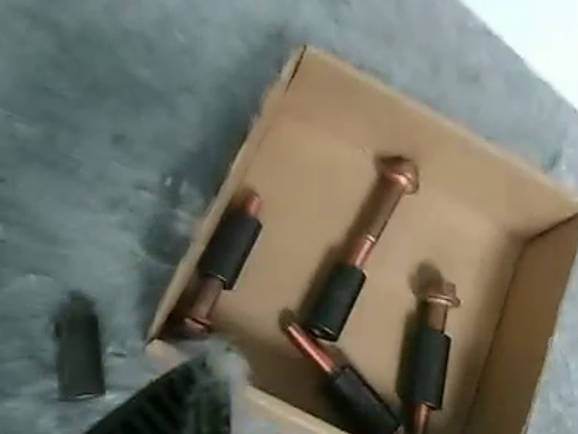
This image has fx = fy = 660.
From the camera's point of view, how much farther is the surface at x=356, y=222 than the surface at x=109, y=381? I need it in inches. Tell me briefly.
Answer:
Around 2.1 inches, I think.
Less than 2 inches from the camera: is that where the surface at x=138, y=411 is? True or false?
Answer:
false
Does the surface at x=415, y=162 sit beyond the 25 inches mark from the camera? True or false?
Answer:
false
